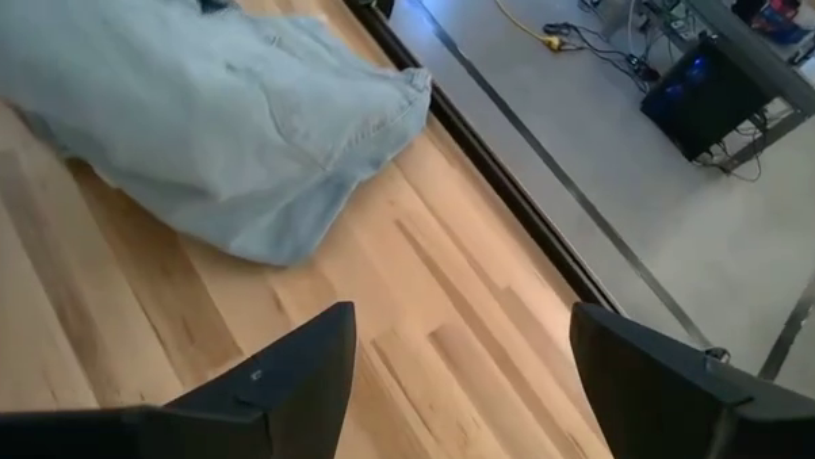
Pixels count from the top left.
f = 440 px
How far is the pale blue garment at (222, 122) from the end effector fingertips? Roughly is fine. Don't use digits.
Twenty-five centimetres.
